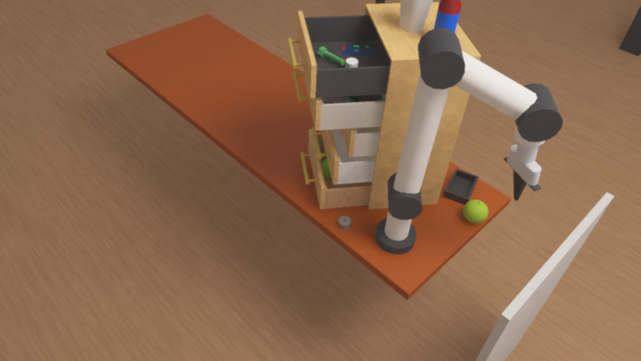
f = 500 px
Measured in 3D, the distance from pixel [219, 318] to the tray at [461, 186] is 1.04 m.
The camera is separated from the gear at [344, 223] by 1.44 m.
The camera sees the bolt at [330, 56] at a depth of 1.31 m.
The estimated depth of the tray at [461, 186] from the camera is 1.59 m.
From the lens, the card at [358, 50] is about 1.37 m away.
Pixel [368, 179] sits 1.43 m from the camera.
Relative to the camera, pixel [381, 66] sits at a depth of 1.18 m.
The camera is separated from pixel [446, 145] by 1.37 m.
